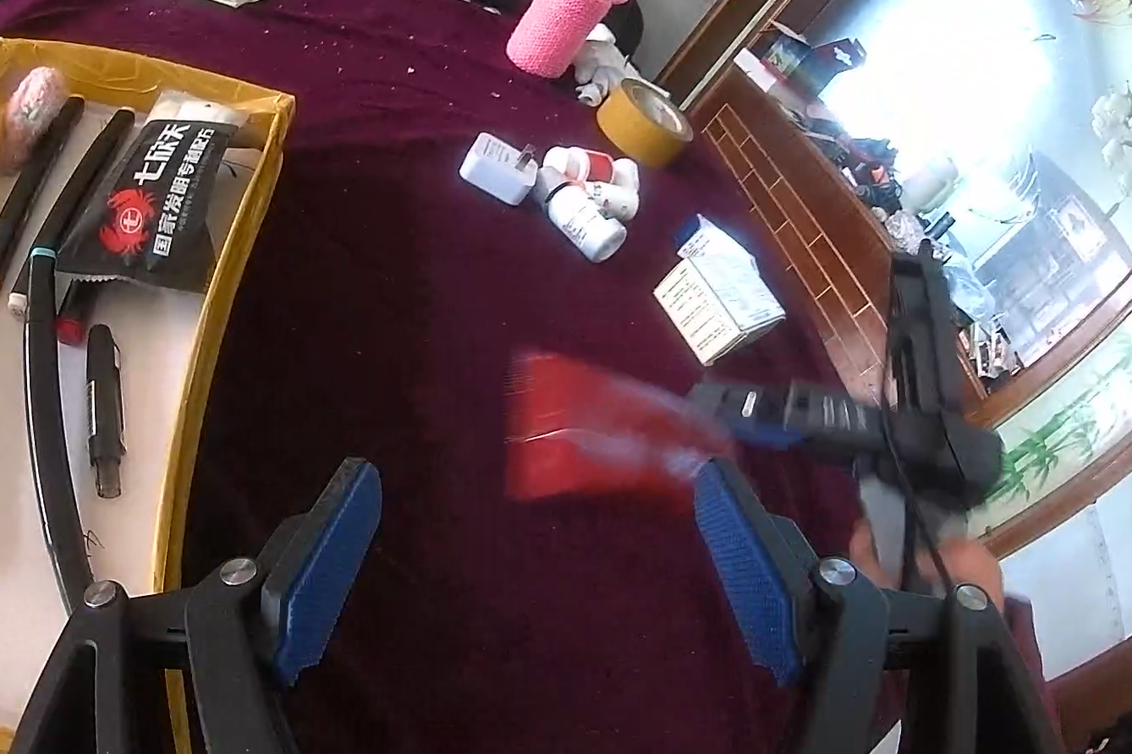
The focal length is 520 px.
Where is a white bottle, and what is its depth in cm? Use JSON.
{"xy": [598, 235], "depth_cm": 34.5}
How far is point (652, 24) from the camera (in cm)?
161.3
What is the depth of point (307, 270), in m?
0.234
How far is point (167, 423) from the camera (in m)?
0.153
